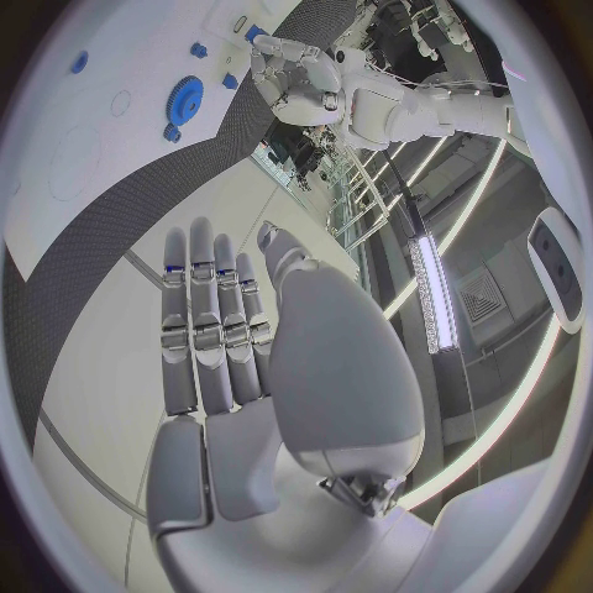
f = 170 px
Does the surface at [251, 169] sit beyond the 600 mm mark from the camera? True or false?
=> true
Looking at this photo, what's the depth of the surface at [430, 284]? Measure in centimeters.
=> 51.5 cm
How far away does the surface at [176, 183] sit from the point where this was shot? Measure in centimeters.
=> 28.2 cm
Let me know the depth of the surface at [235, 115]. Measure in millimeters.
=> 296 mm
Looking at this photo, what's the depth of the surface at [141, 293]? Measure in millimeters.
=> 780 mm
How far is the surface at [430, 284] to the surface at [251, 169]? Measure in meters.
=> 1.377 m
